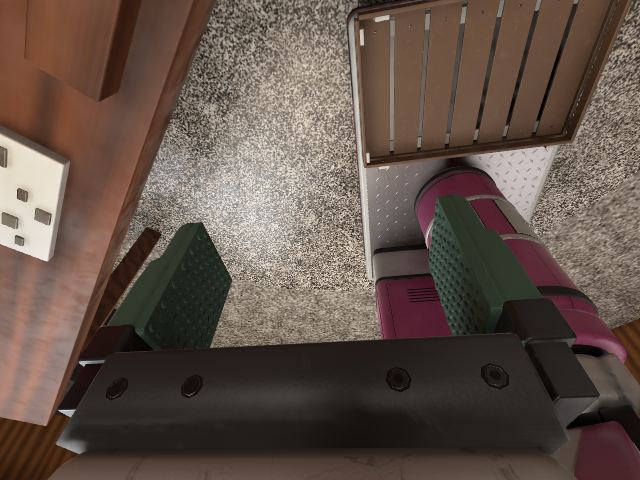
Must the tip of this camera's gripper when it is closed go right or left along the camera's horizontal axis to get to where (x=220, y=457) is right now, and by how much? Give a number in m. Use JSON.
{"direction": "left", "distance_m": 0.018}

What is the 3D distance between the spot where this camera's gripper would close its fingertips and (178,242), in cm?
5.8

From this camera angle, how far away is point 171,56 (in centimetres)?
23.4

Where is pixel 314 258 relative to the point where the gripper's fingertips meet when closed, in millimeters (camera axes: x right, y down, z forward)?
(-27, 89, 1316)

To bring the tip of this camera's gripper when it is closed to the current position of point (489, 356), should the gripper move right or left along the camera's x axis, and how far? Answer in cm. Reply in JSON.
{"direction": "right", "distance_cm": 3.3}

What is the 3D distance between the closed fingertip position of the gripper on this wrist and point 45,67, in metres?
0.250

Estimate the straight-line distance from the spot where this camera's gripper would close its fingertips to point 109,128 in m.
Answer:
0.263

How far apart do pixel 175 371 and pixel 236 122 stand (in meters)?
1.081

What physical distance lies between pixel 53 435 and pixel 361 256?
7.525ft

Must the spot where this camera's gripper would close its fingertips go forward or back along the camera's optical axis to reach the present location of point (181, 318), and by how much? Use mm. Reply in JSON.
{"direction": "back", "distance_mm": 27}

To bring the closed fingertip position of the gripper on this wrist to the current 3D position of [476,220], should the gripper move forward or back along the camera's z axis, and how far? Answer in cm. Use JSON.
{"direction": "back", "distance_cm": 3.2}

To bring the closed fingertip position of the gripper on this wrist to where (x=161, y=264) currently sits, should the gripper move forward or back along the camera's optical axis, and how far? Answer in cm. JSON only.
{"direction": "back", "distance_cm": 2.5}

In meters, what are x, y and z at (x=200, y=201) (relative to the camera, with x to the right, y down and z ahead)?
(-0.502, -0.162, 1.244)

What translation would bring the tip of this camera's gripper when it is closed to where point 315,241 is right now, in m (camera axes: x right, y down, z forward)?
(-0.021, 0.005, 1.242)

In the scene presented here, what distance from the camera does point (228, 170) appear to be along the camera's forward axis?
1.145m

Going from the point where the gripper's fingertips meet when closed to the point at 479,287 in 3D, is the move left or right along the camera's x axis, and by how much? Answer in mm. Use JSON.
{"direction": "right", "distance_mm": 43}

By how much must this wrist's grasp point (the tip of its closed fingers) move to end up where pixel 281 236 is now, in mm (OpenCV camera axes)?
(-177, -18, 1228)

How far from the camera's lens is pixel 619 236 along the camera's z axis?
1.304m

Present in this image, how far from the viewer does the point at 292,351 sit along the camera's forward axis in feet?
0.216

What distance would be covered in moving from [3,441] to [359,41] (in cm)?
279.5
